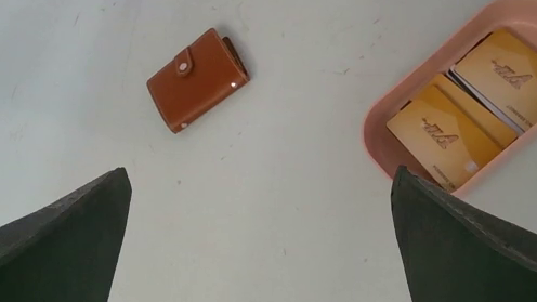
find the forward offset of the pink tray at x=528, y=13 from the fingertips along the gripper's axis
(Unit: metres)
~0.236 metres
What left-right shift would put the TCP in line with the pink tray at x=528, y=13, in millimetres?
Right 224 millimetres
